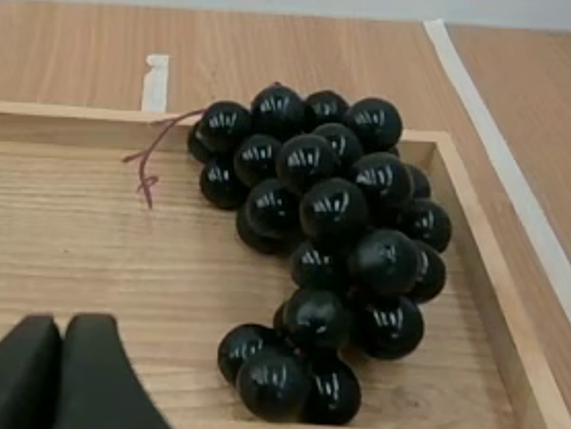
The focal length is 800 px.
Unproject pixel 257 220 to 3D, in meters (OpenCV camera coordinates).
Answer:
(-0.010, 0.002, 0.282)

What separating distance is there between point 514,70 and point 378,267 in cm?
25.6

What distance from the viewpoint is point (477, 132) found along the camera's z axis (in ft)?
1.331

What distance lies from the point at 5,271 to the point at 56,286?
0.020 m

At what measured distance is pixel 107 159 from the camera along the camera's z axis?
1.102ft

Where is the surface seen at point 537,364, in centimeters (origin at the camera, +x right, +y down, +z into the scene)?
(7.6, 4.5, 26.6)

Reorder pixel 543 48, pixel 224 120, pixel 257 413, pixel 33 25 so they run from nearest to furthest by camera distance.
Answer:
1. pixel 257 413
2. pixel 224 120
3. pixel 33 25
4. pixel 543 48

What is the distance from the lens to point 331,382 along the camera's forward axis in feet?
0.799

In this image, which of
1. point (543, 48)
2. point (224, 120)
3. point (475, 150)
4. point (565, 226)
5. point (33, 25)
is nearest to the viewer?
point (224, 120)

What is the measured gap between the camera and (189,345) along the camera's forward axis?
0.270 m

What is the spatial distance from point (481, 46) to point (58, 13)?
0.245 meters

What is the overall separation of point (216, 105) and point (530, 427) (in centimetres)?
15.3

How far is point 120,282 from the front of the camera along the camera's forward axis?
0.935 ft

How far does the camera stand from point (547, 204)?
370mm

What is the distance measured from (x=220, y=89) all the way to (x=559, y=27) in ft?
0.736

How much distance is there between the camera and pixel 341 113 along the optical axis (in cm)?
32.0

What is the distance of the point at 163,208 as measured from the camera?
318 millimetres

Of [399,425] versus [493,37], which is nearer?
[399,425]

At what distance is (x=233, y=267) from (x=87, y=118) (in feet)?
0.308

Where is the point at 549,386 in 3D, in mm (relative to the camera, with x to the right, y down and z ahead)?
(78, 51, 261)

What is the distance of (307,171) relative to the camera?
0.262 metres

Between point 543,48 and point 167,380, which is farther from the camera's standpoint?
point 543,48

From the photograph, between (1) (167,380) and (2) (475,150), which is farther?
(2) (475,150)
